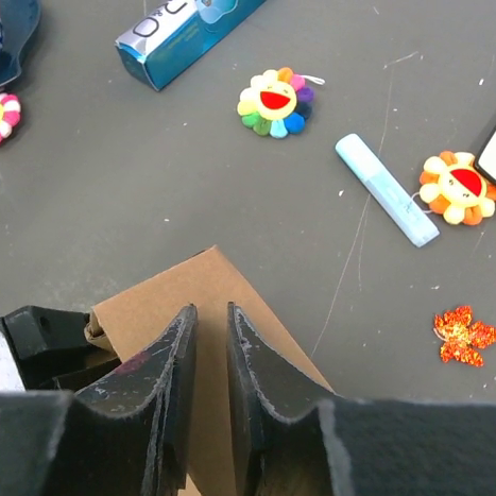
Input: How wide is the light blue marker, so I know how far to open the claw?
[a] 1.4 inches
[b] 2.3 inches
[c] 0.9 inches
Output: [c]
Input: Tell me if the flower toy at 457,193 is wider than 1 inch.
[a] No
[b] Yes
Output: [b]
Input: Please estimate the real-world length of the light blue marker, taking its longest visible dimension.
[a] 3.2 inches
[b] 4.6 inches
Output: [b]
